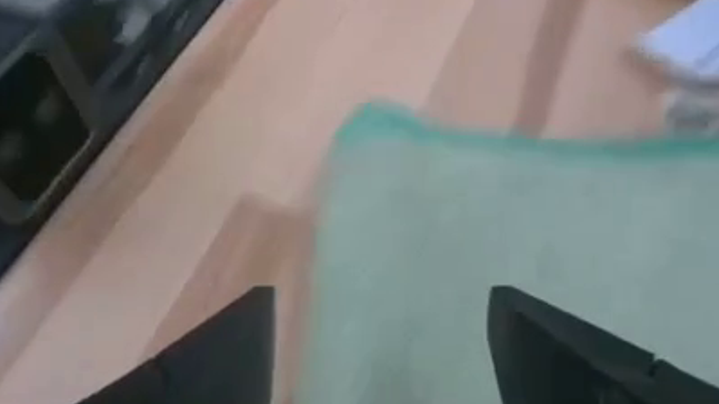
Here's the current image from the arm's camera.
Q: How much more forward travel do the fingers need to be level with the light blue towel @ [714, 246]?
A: 3.0 in
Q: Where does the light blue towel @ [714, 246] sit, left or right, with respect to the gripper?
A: Right
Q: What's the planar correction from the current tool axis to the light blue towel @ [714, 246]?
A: Right: 4.5 in; down: 0.9 in
